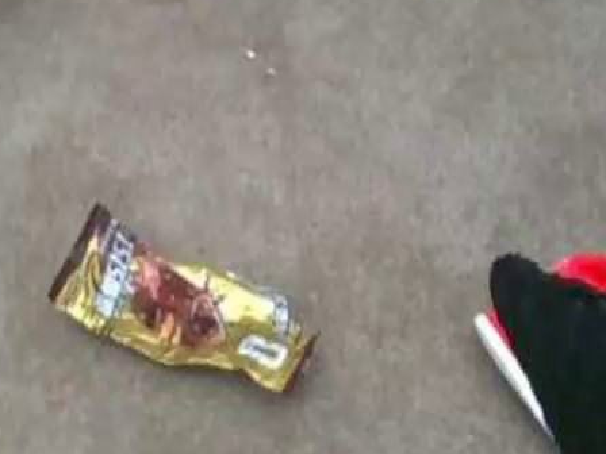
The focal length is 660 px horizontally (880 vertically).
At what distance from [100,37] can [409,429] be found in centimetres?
48.0

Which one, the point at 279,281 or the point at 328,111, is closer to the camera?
the point at 279,281

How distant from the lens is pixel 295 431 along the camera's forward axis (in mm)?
434

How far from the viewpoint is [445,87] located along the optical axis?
60.6 centimetres

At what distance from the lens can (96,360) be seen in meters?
0.48

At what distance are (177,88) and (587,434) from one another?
1.899 ft

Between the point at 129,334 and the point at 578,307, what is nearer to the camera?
the point at 578,307

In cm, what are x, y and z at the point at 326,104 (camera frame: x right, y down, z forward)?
(1.8, -8.2, 61.0)

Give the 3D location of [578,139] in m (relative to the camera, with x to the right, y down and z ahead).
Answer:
(0.206, -0.049, 0.557)

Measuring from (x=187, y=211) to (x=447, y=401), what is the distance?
9.40 inches

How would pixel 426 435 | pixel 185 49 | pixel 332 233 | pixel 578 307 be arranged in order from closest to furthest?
pixel 578 307, pixel 426 435, pixel 332 233, pixel 185 49

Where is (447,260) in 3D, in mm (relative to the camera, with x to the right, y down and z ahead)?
(100, 19, 502)

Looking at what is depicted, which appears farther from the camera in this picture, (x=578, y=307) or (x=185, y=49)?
(x=185, y=49)

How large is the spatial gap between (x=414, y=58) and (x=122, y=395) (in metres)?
0.35

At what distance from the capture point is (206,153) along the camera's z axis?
590 millimetres

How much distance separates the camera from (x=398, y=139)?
0.57 metres

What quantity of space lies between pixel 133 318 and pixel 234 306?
0.254 feet

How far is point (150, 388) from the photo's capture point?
0.46 metres

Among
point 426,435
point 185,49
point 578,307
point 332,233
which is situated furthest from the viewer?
point 185,49

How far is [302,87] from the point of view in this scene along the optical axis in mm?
626

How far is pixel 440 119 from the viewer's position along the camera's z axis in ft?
1.92

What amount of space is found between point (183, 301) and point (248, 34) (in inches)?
10.81

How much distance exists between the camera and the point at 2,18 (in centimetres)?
76.0
